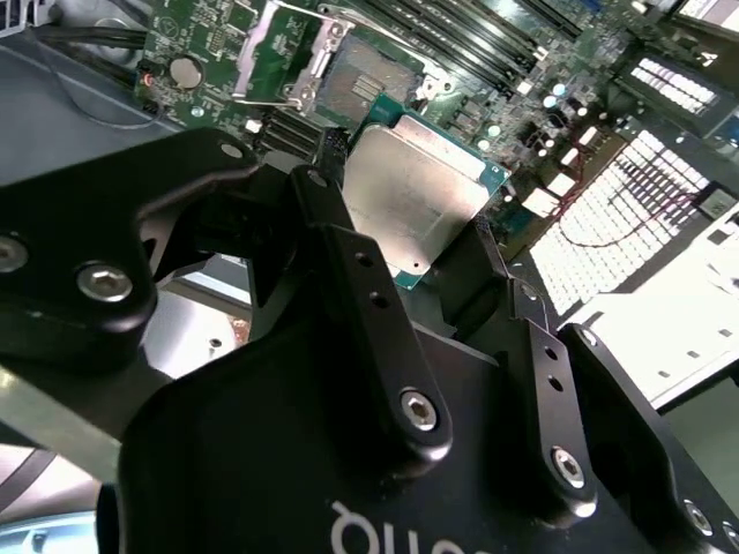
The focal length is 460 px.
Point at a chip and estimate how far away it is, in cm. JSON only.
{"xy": [415, 195], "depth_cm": 14.2}
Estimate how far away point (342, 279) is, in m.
0.083
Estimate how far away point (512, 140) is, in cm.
33.8
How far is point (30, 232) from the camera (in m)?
0.064
